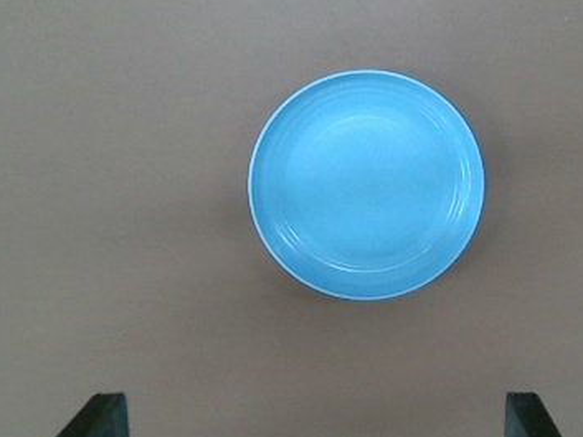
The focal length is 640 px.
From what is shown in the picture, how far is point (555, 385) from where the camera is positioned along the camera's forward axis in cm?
58.9

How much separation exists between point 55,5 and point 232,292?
28.7 cm

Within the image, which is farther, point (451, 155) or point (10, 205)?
point (10, 205)

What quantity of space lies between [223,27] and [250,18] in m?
0.023

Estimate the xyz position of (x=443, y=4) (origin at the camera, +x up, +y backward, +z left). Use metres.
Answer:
(0.179, -0.512, -0.127)

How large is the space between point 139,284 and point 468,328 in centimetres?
29.9

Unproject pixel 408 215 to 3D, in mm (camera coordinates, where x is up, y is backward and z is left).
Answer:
(3, -552, -102)

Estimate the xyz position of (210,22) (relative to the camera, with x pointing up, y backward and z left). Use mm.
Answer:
(164, -532, 67)

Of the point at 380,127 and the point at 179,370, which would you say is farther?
the point at 179,370

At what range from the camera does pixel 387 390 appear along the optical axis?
0.602m

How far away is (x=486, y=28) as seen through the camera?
51.5 centimetres

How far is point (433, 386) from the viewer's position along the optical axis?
0.598 m

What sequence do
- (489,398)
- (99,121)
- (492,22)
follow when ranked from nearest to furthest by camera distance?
(492,22)
(99,121)
(489,398)

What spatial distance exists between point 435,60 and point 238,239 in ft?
0.761

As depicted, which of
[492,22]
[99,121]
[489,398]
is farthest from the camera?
[489,398]

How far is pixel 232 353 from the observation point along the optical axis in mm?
604

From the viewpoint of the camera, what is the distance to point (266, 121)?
0.549m

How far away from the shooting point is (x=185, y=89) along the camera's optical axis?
0.548 meters

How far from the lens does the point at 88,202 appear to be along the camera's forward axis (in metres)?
0.579

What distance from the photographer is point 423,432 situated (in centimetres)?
61.0

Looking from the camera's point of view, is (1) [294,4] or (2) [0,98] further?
(2) [0,98]

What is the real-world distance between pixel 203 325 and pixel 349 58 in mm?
272

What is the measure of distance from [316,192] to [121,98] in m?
0.184
